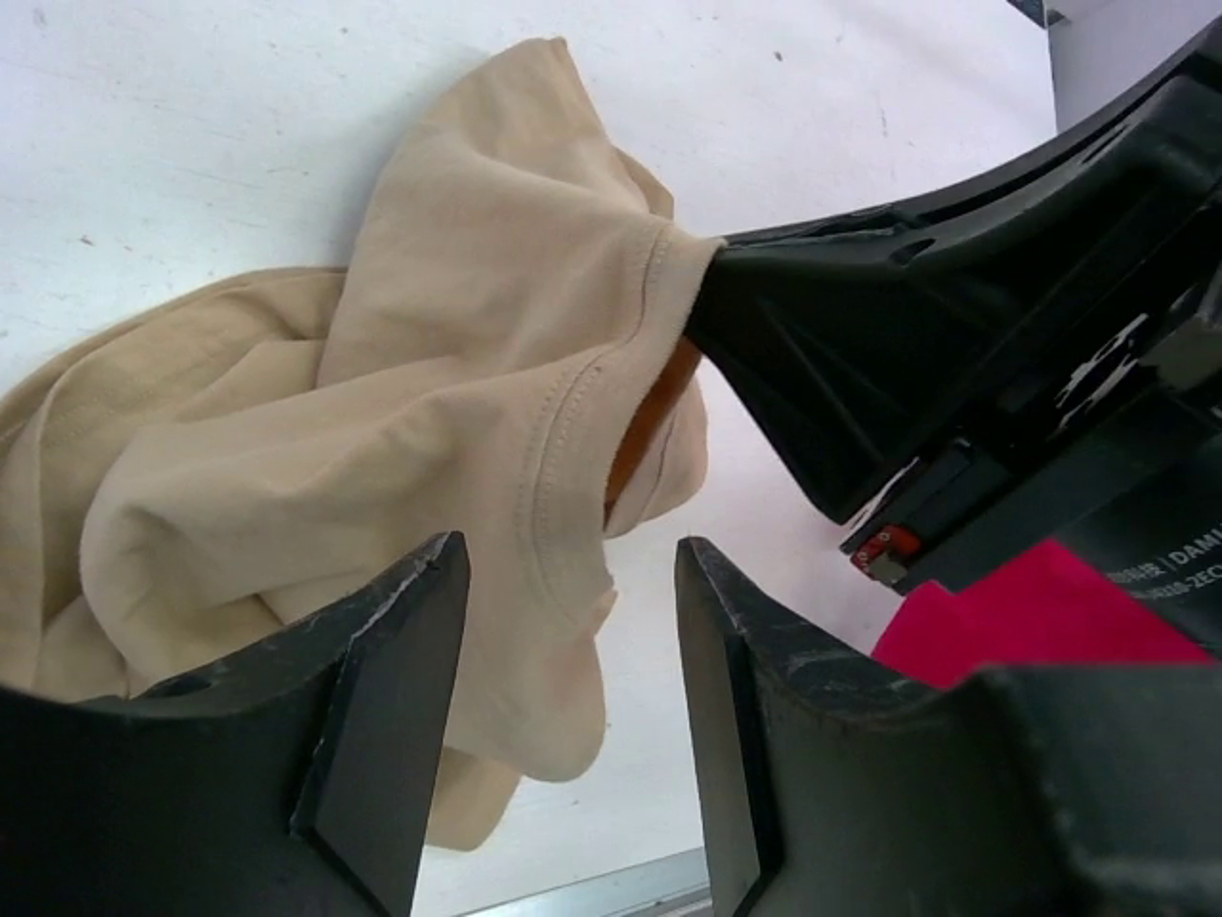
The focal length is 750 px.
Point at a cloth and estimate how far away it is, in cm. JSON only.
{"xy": [231, 457], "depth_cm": 20.7}
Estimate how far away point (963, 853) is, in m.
0.04
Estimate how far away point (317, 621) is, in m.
0.10
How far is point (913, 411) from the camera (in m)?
0.15
